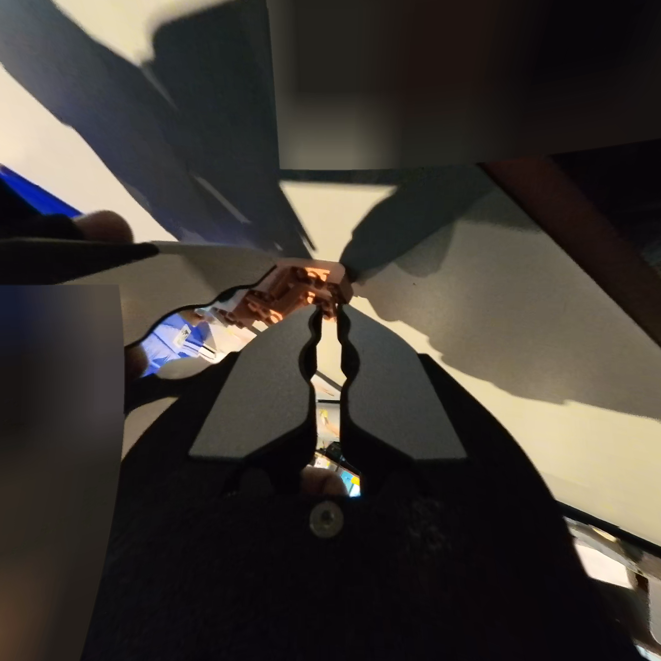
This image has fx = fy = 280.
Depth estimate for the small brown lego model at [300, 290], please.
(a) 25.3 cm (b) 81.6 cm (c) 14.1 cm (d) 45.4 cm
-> c
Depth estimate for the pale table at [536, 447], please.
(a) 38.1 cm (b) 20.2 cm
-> b
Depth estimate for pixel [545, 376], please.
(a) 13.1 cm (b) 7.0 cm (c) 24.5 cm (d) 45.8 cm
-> a
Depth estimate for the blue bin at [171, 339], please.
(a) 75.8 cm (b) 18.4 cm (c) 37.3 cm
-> c
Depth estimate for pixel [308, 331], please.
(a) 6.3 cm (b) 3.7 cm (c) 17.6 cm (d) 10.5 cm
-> d
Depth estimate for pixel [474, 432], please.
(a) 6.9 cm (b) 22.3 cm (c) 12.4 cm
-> a
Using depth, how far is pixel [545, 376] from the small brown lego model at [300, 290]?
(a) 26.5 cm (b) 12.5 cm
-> b
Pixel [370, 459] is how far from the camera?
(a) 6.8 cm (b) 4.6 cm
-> a
